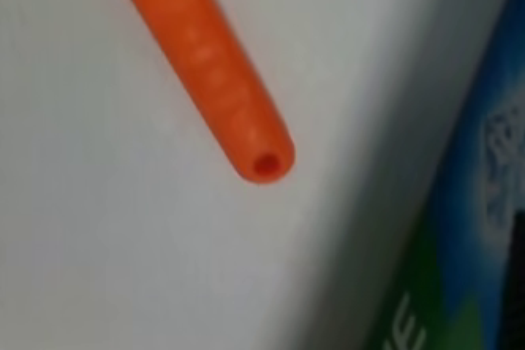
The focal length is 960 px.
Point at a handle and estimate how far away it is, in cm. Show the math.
Location: (188, 40)
Edge pixels: (162, 50), (221, 13)
Size in pixels = √((221 - 162)² + (50 - 13)²) = 70 px
True size ≈ 1.4 cm
Distance = focal length × true size / size in pixels = 960 × 1.4 / 70 = 19.2 cm
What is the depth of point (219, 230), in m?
0.22
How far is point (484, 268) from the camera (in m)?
0.19
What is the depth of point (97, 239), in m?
0.21
